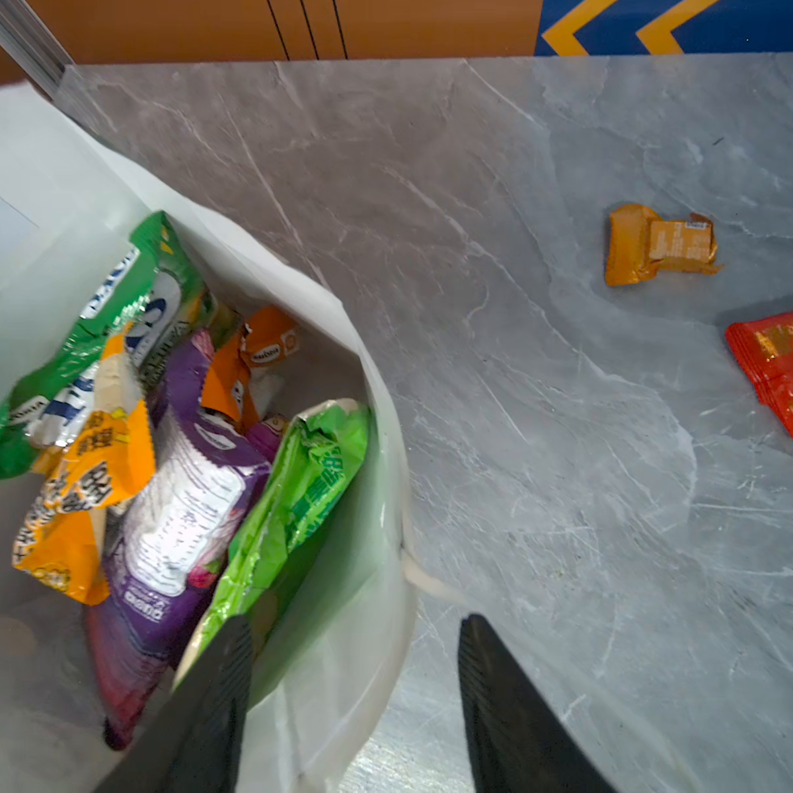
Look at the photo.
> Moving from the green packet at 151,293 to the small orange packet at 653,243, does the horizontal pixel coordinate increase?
yes
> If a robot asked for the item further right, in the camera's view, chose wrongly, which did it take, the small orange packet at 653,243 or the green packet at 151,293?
the green packet
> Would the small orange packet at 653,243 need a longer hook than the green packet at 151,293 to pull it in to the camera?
yes
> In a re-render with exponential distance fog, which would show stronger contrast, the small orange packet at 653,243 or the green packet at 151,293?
the green packet
